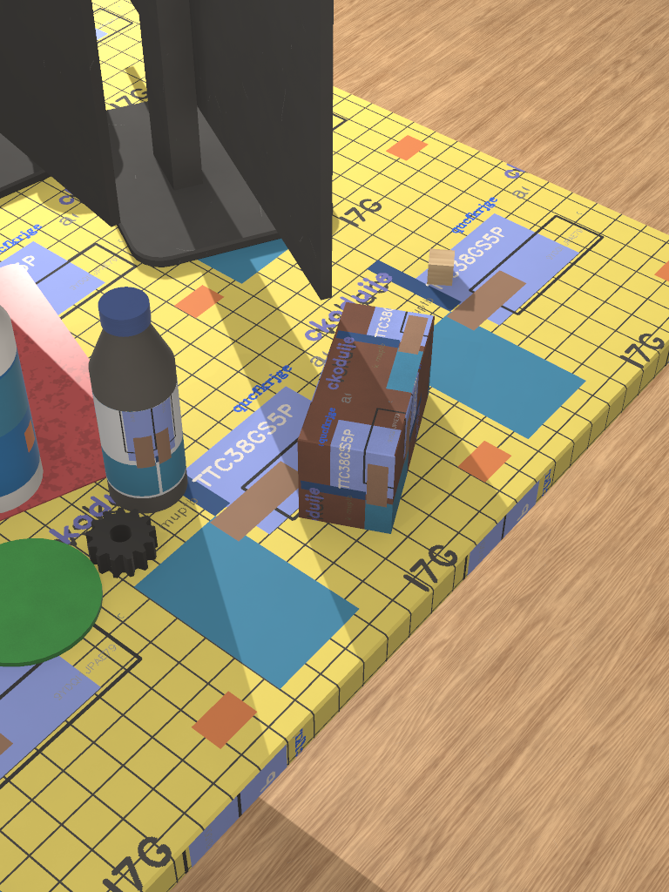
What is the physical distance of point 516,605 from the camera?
5.659 feet

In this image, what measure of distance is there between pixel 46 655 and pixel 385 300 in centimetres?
39.3

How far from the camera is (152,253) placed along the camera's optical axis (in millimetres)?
1083

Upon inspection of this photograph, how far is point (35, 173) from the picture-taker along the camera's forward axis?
45.54 inches

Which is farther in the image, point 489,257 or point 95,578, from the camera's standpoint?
point 489,257

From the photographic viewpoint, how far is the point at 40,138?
39.17 inches

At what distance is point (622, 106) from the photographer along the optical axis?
8.207ft

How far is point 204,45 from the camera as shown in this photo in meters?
1.031

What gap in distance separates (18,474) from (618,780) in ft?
2.997

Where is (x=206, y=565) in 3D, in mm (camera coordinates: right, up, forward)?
(-81, -76, 882)

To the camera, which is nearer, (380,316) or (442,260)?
(380,316)

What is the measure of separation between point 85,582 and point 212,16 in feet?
1.358

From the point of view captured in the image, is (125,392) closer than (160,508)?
Yes

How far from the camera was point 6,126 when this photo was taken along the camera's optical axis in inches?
40.72

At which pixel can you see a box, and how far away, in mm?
[365, 418], 869 mm

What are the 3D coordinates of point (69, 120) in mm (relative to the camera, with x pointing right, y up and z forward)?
(-180, 220, 942)

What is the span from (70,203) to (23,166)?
0.057 m

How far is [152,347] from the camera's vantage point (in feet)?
2.718

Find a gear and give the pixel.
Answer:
(122,542)
